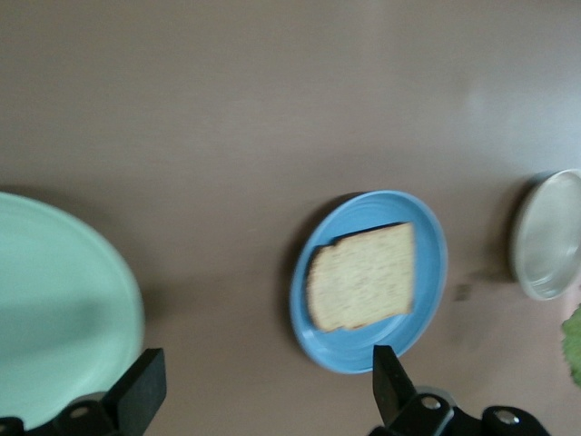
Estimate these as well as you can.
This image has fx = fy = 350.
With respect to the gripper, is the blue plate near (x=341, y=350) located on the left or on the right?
right
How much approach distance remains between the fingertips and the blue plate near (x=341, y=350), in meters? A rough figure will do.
about 0.21 m
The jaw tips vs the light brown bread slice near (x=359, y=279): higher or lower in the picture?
lower
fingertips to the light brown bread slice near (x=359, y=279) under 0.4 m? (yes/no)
yes
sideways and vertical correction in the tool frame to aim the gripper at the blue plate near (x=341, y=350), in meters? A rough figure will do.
right 0.06 m, then down 0.10 m
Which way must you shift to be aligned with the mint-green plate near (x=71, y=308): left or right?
left
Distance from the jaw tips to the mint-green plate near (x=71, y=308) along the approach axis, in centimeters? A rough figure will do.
about 10 cm
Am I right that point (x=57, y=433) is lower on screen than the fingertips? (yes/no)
yes
